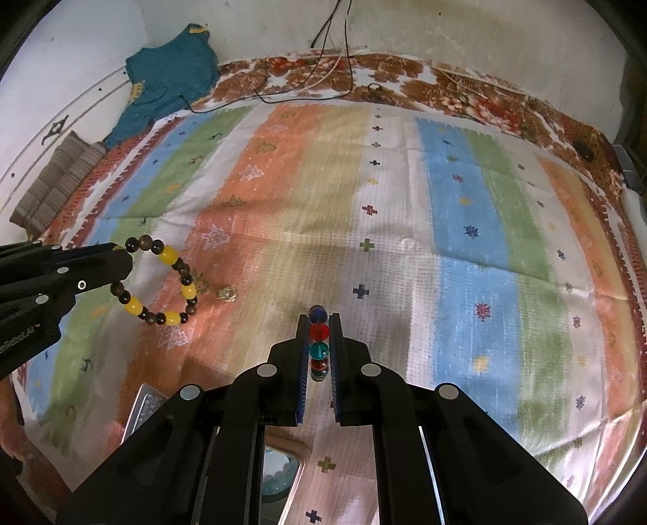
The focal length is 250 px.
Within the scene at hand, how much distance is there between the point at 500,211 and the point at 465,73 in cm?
62.4

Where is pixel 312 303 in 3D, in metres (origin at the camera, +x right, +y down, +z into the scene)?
(-0.011, 0.040, 0.249)

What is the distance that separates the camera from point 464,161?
37.4 cm

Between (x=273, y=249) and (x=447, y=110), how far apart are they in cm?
57.9

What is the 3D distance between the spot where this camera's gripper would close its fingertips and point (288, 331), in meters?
0.115

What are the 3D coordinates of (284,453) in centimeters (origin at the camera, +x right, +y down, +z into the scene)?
(-3.3, 16.5, 16.8)

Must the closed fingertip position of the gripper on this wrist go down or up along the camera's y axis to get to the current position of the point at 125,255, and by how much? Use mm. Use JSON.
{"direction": "up", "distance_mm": 41}

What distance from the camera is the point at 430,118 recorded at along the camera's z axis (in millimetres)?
464

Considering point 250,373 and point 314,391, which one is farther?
point 314,391

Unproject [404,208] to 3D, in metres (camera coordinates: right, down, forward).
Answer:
(0.107, -0.072, 0.309)

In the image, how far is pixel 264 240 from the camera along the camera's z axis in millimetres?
295

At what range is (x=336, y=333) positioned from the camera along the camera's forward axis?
102 mm

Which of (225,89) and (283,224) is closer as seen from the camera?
(283,224)

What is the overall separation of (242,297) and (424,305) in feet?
0.631

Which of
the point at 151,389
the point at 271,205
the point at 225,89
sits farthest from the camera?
the point at 225,89

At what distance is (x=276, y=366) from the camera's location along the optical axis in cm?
7.8

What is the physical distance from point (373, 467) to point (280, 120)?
574 mm

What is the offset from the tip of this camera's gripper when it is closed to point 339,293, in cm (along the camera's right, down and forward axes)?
(1.6, -0.6, 12.4)

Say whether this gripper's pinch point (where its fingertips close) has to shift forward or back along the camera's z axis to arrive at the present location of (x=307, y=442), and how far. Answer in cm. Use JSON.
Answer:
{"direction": "forward", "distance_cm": 4.8}

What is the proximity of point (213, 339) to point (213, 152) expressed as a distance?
14.08 inches

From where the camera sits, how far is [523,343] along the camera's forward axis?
20.4 cm

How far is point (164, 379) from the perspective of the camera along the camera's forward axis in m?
0.202

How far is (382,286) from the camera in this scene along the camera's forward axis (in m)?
0.253

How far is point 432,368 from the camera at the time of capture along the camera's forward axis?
0.204 metres

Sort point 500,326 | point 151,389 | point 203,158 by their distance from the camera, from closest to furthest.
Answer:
point 151,389 < point 500,326 < point 203,158

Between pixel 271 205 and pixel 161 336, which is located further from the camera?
pixel 271 205

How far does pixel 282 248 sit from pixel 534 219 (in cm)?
40.6
